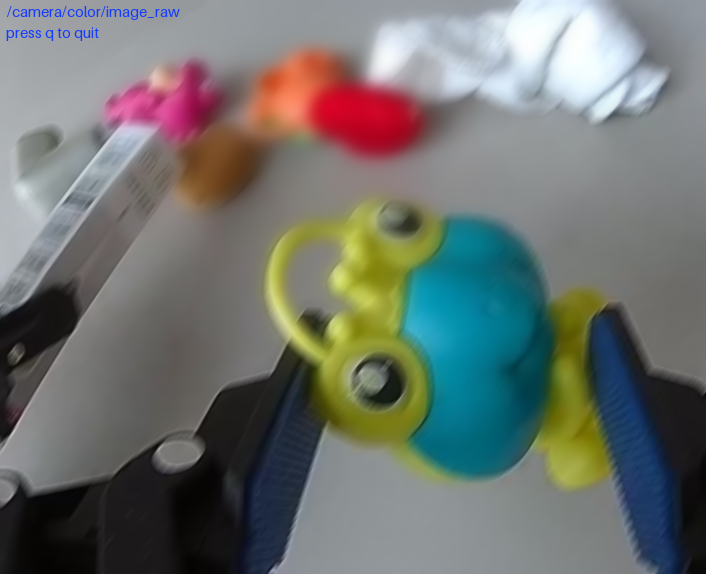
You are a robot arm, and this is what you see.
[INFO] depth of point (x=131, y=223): 25.7 cm
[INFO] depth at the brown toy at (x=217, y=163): 29.5 cm
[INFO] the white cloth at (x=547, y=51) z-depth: 24.6 cm
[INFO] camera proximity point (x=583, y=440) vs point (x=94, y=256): Point (x=583, y=440)
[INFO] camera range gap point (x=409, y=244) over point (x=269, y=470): 3.0 cm
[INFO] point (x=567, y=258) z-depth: 23.5 cm
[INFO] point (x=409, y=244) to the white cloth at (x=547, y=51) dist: 17.2 cm
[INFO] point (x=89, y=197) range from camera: 24.6 cm
